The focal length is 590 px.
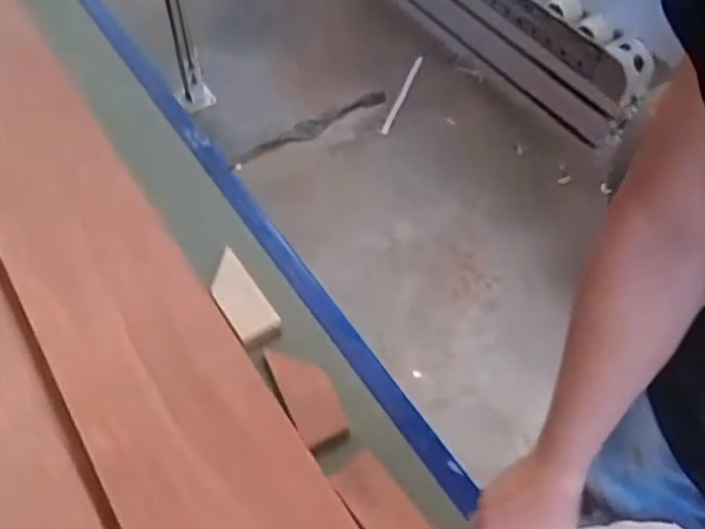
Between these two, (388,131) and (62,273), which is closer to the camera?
(62,273)

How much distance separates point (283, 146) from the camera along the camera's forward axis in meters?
1.78

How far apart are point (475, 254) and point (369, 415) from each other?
3.261 feet

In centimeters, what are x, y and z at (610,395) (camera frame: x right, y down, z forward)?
(19.4, 9.9, 44.3)

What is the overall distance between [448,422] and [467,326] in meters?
0.27

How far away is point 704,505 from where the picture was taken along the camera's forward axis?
1.709 ft

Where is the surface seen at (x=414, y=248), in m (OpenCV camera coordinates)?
(0.170, -0.043, 1.605)

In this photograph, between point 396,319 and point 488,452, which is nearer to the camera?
point 488,452

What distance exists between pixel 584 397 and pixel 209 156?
69.2 cm

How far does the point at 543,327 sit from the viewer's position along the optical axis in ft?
4.78

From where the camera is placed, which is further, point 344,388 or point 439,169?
point 439,169

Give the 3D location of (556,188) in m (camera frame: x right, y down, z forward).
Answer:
(0.629, -0.236, 1.814)

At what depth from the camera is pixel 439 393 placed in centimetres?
137.1

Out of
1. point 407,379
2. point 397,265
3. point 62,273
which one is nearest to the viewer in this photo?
point 62,273

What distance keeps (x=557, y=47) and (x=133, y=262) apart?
512 millimetres

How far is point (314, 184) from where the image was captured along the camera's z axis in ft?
5.87

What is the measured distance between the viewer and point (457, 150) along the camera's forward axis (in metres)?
1.81

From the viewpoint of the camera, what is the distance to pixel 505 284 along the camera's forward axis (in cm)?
153.5

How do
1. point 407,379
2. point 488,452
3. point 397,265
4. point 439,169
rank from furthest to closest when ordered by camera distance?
point 439,169 > point 397,265 > point 407,379 > point 488,452

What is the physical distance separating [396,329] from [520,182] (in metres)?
0.69

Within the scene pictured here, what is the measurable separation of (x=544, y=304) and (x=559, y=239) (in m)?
0.22

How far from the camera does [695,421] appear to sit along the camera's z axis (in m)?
0.45

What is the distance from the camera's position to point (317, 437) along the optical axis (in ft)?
2.13
